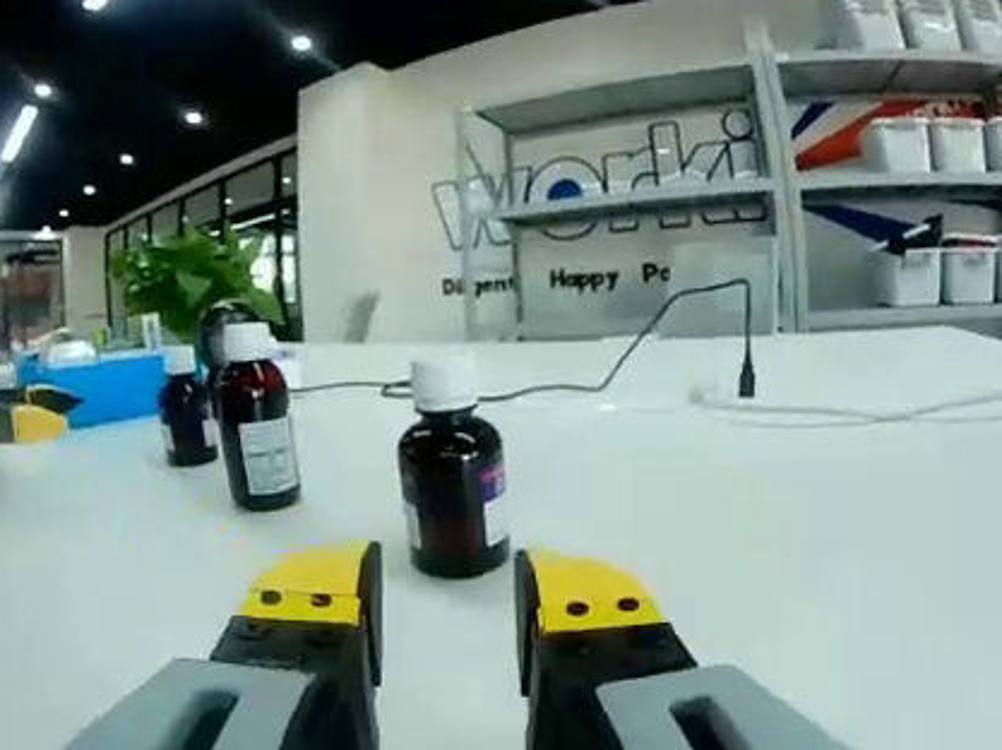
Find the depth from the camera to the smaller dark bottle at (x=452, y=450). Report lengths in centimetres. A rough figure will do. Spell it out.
twenty-one centimetres
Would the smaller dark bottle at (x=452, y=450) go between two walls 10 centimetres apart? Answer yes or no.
yes
